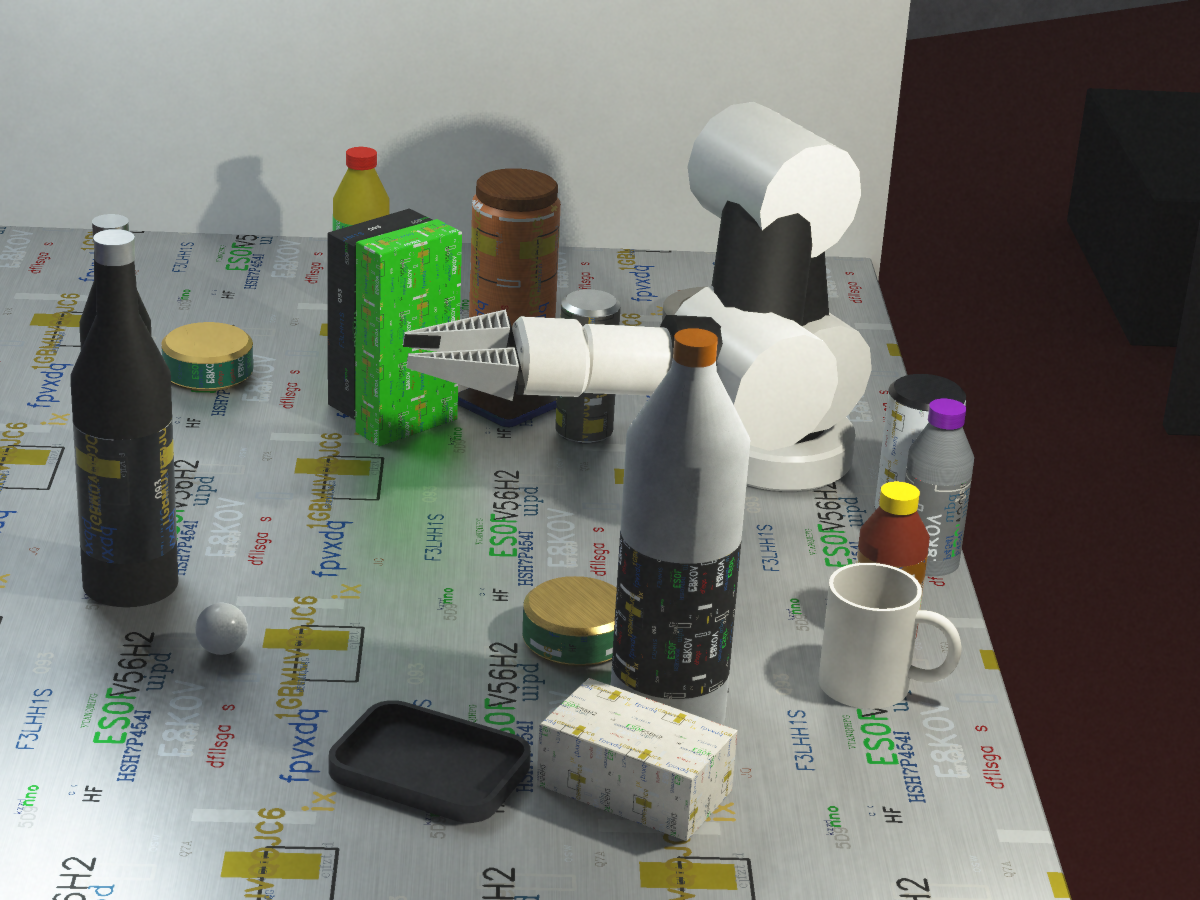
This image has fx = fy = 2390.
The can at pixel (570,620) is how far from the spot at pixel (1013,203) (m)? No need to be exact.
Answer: My estimate is 3.1 m.
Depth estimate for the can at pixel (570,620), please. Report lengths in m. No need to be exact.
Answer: About 1.8 m from the camera.
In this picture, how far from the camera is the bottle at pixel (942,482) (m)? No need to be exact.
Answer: Looks like 2.0 m.
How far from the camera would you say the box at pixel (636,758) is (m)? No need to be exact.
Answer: Roughly 1.7 m from the viewpoint.
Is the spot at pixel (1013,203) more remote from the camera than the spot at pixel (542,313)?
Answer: Yes.
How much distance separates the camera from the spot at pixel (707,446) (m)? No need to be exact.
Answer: 1.7 m, roughly.
